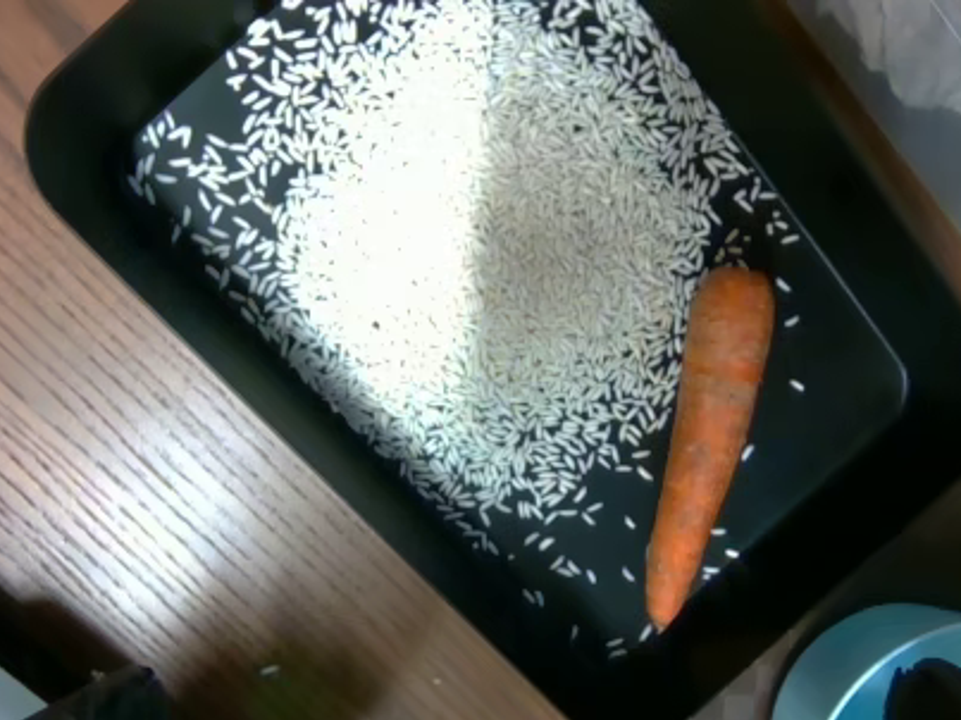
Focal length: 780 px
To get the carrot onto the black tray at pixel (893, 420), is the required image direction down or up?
down
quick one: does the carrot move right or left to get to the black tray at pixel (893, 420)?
right
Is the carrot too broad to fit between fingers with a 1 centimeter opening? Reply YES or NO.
YES
